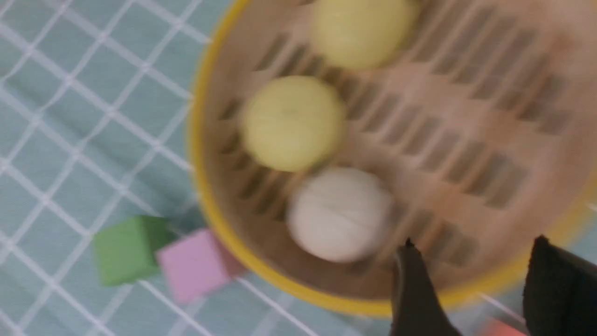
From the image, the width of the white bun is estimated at 5.5 cm.
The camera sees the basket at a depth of 22.7 cm.
